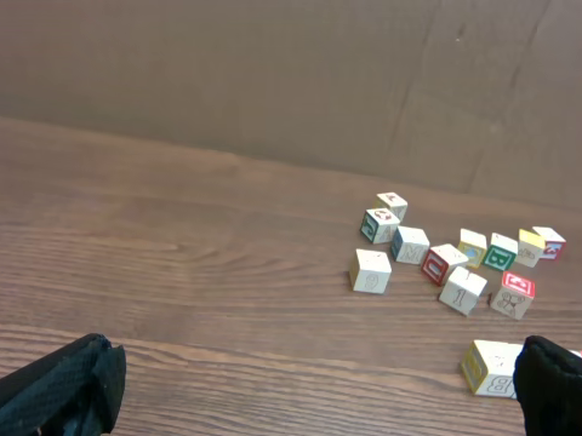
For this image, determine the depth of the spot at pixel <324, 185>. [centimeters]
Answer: 56.2
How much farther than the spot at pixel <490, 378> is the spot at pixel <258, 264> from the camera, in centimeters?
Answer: 10.6
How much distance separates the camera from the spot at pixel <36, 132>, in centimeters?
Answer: 56.3
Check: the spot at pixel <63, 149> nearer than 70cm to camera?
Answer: yes
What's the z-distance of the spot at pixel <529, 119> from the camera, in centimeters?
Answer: 56.9
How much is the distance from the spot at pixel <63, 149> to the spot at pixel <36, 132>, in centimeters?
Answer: 7.2
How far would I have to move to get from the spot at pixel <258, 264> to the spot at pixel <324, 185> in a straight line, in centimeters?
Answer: 21.4
